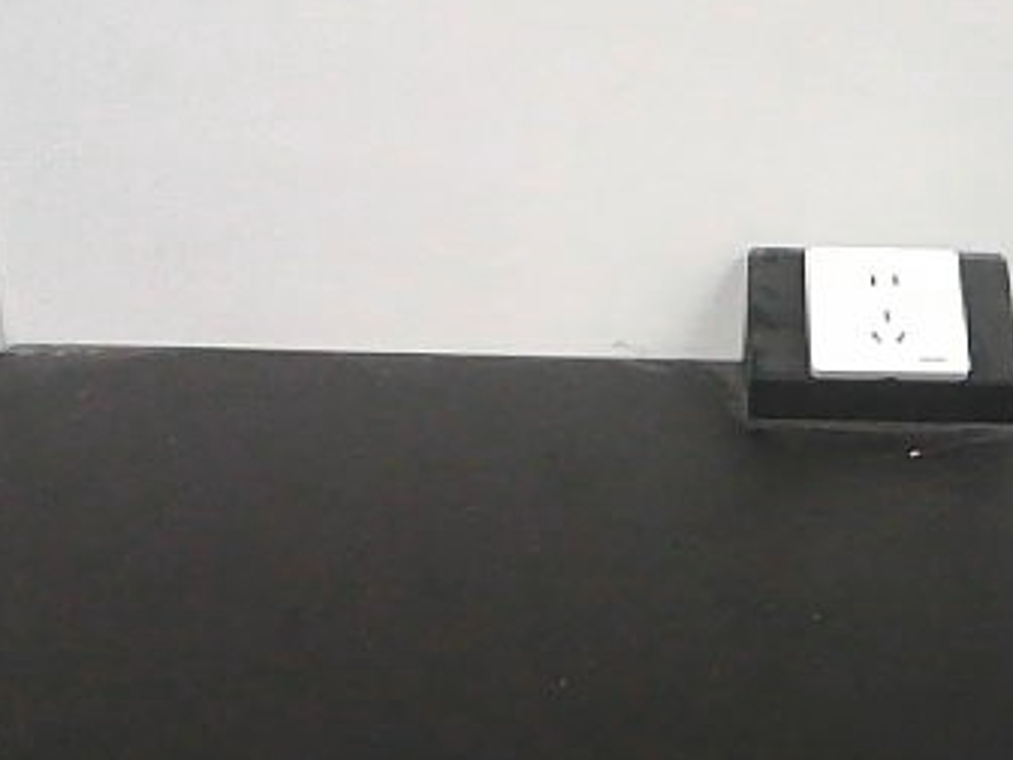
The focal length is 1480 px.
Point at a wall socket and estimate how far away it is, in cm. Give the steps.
Pixel: (881, 303)
Edge pixels: (809, 313), (963, 313)
Span in pixels = 963 − 809 = 154 px
Actual span ≈ 8.4 cm
Distance from the camera = focal length × actual span ÷ span in pixels = 1480 × 8.4 ÷ 154 = 80.7 cm
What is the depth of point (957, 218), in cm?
83.9
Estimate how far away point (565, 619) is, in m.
0.604
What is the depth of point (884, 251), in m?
0.846
